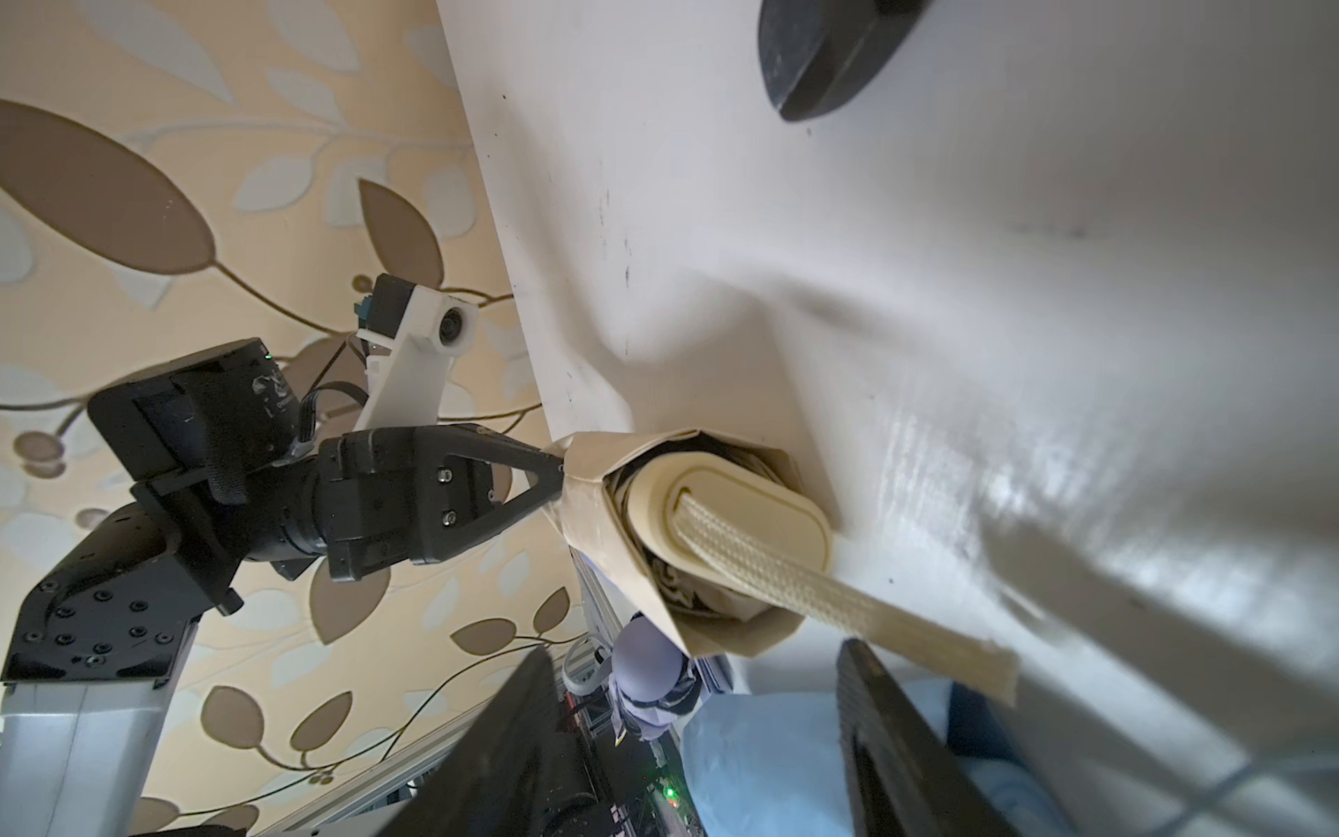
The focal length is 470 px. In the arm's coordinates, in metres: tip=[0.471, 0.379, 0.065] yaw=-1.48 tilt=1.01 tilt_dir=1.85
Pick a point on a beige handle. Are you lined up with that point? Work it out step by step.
Beige handle: pixel (708, 536)
Going straight down, the gripper lands at: (868, 552)
Offset right in the picture: about -0.017 m
Offset up in the picture: about 0.014 m
Picture right, in the arm's axes = (cos(yaw), sin(yaw)) = (cos(-1.48), sin(-1.48)) = (0.091, -0.996)
Picture up, in the arm's axes = (-sin(yaw), cos(yaw)) = (0.996, 0.091)
Move = offset right * picture right + offset up * picture up = -0.017 * (0.091, -0.996) + 0.014 * (0.996, 0.091) = (0.012, 0.018) m
New position = tip + move = (0.471, 0.379) + (0.012, 0.018) = (0.483, 0.397) m
Distance to move = sqrt(0.012^2 + 0.018^2) = 0.022 m
Lined up (within 0.02 m)? 0.022 >= 0.02, so no
